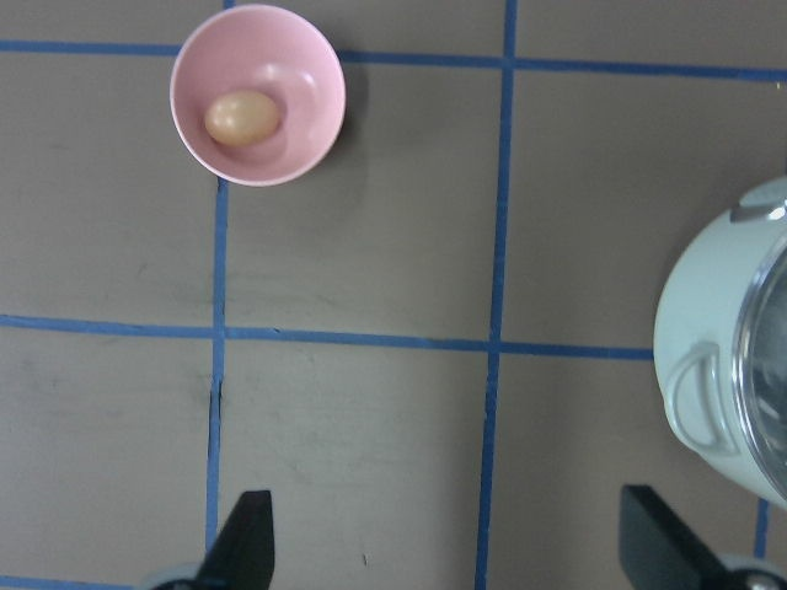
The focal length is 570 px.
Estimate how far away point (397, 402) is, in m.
0.502
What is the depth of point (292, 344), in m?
0.503
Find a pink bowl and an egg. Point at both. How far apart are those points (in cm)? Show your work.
Pink bowl: pixel (263, 48), depth ≈ 46.2 cm
Egg: pixel (241, 117), depth ≈ 46.1 cm
Offset across the image ≈ 5.9 cm
Depth offset = 46.2 - 46.1 = 0.1 cm
Total distance = √(offset across the image² + depth offset²) = √(5.9² + 0.1²) = 5.9 cm
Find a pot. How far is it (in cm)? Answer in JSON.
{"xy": [719, 338], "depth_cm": 36.6}
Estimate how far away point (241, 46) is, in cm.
45.7
